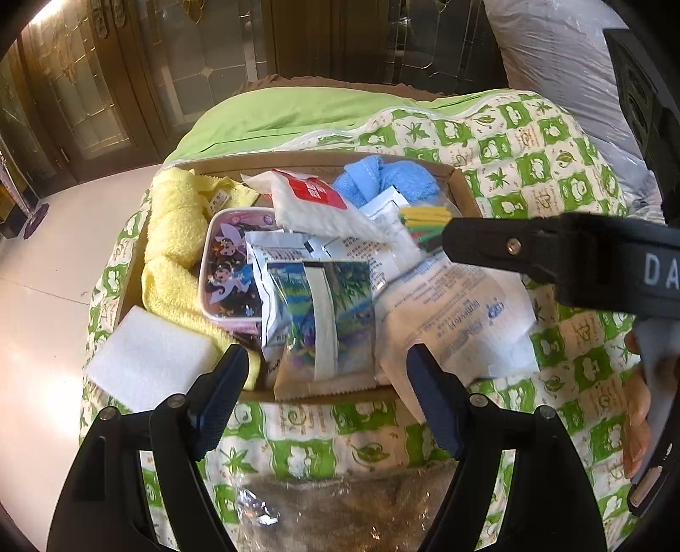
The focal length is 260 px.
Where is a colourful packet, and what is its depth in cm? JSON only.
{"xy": [323, 314], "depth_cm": 16.2}
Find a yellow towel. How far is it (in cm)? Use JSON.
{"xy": [174, 237], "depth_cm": 18.0}
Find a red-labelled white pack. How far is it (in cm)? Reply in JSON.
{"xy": [314, 204], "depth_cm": 16.4}
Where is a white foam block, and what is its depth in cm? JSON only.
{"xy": [148, 360], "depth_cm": 14.1}
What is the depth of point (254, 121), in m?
0.32
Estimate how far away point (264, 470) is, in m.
0.15
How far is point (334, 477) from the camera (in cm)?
15.2
